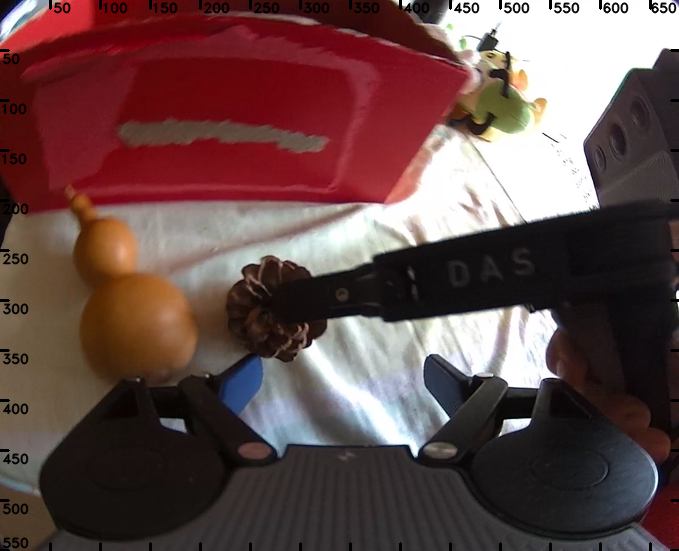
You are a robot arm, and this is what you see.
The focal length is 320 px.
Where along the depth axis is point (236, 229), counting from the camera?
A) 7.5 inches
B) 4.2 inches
A
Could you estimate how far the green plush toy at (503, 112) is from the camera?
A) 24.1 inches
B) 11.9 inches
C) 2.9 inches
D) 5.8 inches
B
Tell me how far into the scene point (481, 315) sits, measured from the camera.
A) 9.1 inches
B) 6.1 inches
A
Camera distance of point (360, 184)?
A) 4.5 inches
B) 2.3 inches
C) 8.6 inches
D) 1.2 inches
C
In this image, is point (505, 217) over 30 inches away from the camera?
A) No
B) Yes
A
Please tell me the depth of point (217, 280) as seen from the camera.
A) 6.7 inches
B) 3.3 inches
A
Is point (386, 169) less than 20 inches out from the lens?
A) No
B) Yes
B
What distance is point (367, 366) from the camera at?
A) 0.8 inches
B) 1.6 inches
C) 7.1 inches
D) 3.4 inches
C
